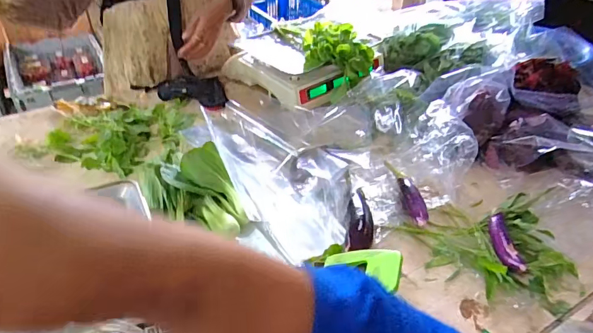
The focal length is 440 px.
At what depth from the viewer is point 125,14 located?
1.12 meters

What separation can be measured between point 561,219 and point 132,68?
3.517ft

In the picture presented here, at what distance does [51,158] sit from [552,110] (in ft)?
3.49

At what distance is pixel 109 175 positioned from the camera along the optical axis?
34.82 inches

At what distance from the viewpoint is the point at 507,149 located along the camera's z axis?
878 mm

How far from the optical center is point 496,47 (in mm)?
1087

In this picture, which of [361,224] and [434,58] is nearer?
[361,224]

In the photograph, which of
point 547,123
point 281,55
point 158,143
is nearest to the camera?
point 547,123

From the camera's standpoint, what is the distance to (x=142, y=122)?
1.02m

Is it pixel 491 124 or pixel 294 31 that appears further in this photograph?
pixel 294 31

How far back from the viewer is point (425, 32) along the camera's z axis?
1187mm

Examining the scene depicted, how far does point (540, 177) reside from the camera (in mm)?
876

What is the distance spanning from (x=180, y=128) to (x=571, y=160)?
84.5cm

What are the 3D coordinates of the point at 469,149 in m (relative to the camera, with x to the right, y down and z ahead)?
(0.331, -0.033, 0.832)

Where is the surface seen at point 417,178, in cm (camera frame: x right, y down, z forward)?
(25.2, 2.4, 90.5)

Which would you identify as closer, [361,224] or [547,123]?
[361,224]

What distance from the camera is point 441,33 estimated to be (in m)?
1.15

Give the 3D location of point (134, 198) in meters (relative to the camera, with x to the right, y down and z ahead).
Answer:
(-0.252, 0.050, 0.677)

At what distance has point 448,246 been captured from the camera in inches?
28.93

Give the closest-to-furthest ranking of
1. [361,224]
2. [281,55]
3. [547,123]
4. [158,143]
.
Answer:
[361,224], [547,123], [158,143], [281,55]

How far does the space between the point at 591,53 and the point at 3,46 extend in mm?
2739

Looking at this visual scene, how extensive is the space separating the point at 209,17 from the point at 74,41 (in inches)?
75.28

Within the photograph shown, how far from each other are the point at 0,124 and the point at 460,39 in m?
1.14
